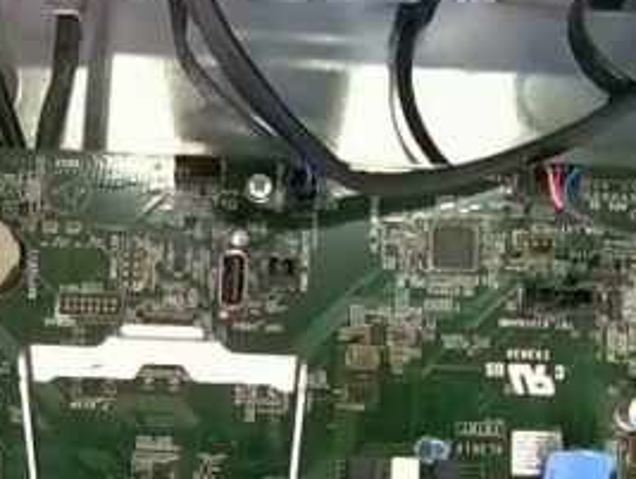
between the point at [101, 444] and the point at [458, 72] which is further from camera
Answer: point at [458, 72]
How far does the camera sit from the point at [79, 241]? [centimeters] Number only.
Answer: 24.5
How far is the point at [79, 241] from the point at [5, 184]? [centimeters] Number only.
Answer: 2.5
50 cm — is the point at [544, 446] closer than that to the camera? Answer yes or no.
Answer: Yes.
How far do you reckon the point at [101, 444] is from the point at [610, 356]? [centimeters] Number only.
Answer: 13.4
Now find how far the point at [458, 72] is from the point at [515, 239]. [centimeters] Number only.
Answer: 5.4
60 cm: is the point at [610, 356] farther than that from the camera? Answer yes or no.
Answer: No.
